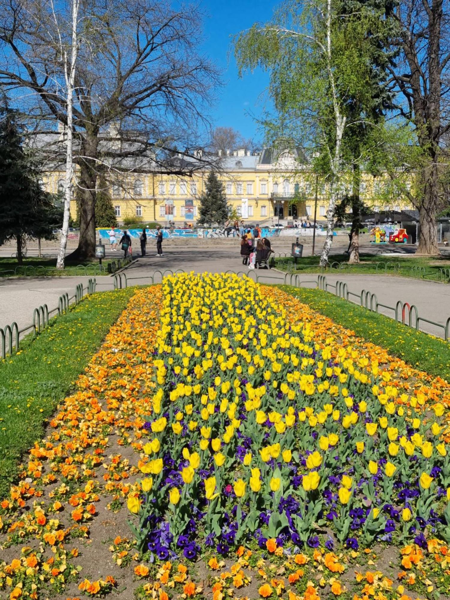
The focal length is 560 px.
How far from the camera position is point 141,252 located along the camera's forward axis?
3469 cm

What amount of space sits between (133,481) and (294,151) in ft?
60.4

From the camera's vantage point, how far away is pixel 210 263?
2445 cm

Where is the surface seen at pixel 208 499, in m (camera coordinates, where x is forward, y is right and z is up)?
(3.40, -0.10, -1.21)

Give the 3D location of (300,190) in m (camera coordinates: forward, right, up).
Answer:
(20.92, 2.84, 4.12)

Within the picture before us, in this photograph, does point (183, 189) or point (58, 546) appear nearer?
point (58, 546)

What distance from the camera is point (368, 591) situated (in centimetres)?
299

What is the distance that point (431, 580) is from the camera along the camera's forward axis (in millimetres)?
3211

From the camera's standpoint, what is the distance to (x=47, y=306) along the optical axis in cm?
1230

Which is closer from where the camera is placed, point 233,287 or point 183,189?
point 233,287

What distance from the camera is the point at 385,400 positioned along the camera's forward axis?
4766mm

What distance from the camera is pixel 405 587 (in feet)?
10.4

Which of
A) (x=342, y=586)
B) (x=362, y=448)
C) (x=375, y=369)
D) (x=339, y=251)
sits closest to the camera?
(x=342, y=586)

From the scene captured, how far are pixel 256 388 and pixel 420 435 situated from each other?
1678mm

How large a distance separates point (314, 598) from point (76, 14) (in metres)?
21.6

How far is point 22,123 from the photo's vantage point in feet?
70.5

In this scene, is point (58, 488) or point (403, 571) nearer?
point (403, 571)

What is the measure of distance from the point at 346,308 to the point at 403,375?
4.73 meters

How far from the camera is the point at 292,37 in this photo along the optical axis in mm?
19969

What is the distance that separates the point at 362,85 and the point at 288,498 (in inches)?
756

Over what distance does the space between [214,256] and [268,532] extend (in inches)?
1085

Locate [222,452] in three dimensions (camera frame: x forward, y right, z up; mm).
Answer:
(4324, -17, -1178)

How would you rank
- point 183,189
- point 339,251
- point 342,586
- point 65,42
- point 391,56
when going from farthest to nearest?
point 183,189 → point 339,251 → point 391,56 → point 65,42 → point 342,586
